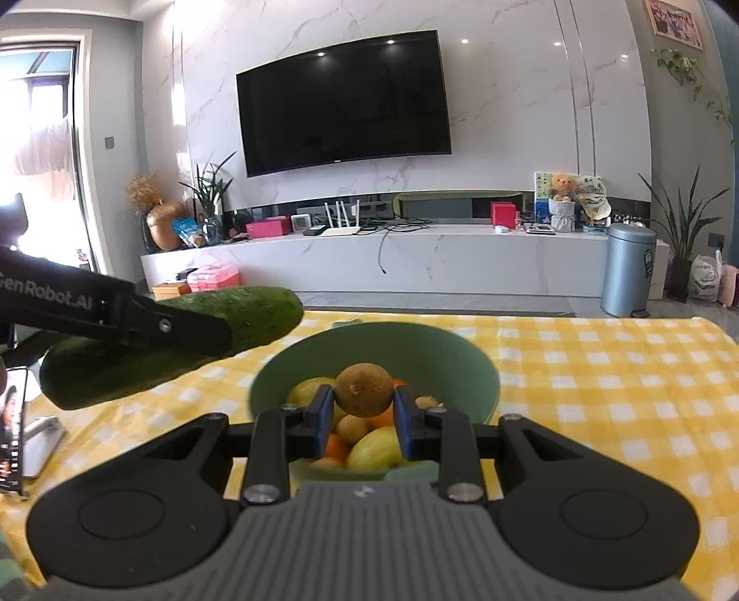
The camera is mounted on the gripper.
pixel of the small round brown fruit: x=364, y=389
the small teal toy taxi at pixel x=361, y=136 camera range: Can't see any small teal toy taxi
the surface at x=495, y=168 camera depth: 161.9 centimetres
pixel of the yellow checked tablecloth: x=601, y=370
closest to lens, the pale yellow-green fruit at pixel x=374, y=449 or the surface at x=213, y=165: The pale yellow-green fruit at pixel x=374, y=449
